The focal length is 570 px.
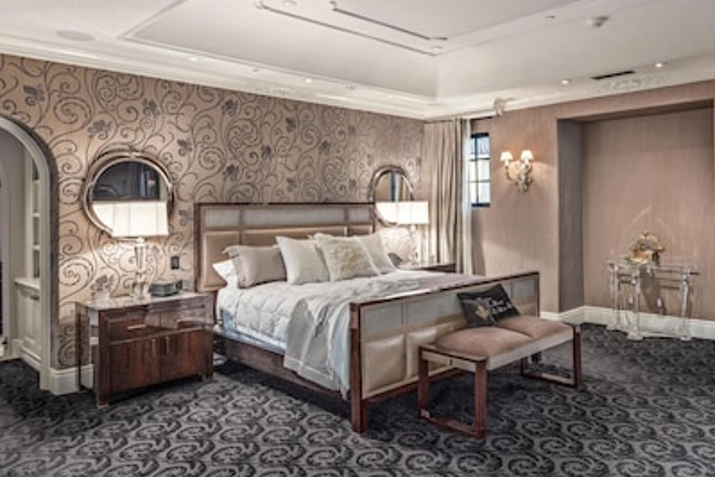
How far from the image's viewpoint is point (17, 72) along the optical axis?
462cm

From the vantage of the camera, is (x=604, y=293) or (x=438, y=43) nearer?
(x=438, y=43)

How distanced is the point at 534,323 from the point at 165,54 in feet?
12.3

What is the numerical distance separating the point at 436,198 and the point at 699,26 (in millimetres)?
3735

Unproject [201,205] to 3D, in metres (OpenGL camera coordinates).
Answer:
(-1.43, 0.31, -5.51)

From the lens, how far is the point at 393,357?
13.0 ft

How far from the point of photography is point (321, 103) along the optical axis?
6.44 metres

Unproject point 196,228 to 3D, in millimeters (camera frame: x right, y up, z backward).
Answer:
(-1478, 94, -5524)

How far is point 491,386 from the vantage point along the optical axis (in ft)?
14.9

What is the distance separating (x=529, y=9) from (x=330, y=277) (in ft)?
9.29

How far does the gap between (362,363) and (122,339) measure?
1.96 m

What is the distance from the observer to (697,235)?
5.84 meters

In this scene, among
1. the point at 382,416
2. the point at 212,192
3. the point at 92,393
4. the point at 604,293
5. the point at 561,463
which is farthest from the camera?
the point at 604,293

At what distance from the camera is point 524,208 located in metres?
6.89

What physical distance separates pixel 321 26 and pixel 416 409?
3158mm

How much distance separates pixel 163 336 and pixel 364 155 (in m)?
3.24

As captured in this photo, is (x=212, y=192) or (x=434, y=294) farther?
(x=212, y=192)

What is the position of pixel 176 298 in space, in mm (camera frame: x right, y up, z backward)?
(-1447, -485, -4834)

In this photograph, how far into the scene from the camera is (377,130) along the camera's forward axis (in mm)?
7054

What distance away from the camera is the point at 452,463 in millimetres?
3231

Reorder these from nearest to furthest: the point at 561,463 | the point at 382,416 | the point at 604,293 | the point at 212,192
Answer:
1. the point at 561,463
2. the point at 382,416
3. the point at 212,192
4. the point at 604,293

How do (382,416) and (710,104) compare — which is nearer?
(382,416)

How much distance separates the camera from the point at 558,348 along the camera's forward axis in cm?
560
